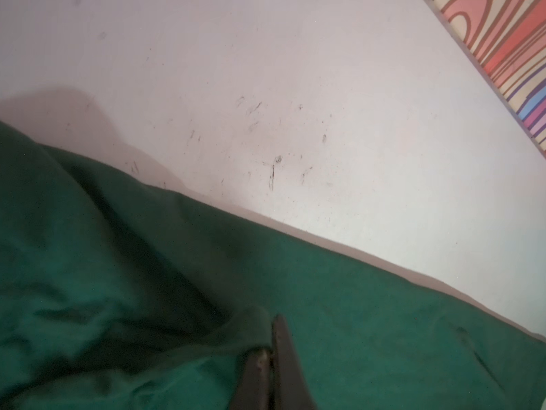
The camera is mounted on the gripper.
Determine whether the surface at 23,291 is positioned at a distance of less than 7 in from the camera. yep
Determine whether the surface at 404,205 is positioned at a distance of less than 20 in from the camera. yep
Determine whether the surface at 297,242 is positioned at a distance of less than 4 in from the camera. nope
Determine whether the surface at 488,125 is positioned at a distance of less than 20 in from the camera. yep
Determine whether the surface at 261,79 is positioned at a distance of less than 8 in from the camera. yep
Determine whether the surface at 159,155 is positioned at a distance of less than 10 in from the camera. yep
